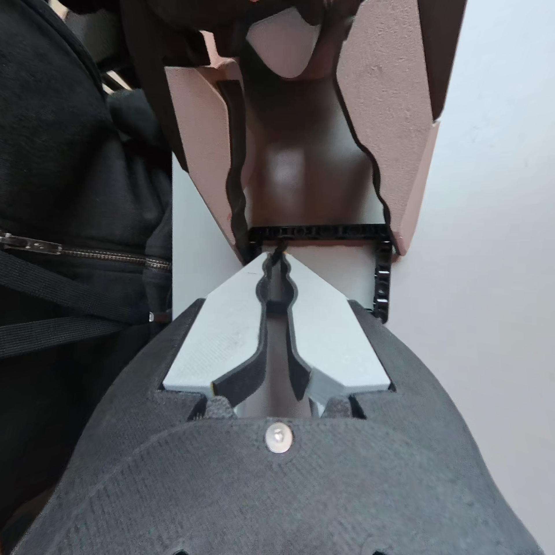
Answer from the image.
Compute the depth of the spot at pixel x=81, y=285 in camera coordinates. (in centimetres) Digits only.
15
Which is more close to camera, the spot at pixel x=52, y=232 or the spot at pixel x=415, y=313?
spot at pixel x=415, y=313
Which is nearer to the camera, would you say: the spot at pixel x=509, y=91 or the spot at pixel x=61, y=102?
spot at pixel x=509, y=91
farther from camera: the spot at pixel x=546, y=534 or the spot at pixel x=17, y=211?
spot at pixel x=17, y=211
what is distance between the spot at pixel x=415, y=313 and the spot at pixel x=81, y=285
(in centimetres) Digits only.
20
